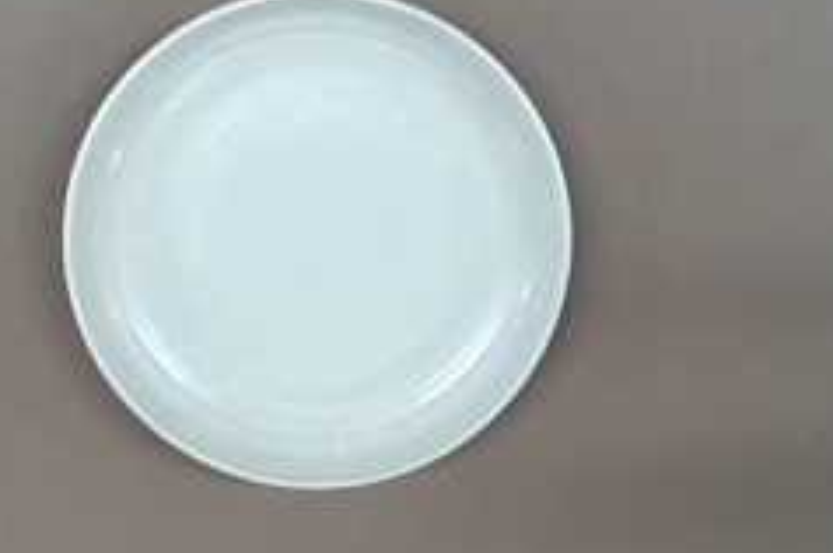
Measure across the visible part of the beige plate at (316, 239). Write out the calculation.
Real span ≈ 19.8 cm
Edges: (63, 271), (567, 208)
Span in pixels = √((567 - 63)² + (271 - 208)²) = 508 px
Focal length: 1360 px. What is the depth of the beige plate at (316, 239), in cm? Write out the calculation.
Distance = focal length × real span / span in pixels = 1360 × 19.8 / 508 = 53.0 cm
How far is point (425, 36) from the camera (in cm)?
51.8
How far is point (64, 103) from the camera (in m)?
0.541
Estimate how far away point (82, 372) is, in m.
0.563
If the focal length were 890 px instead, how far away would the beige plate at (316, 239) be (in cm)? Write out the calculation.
Distance = focal length × real span / span in pixels = 890 × 19.8 / 508 = 34.7 cm
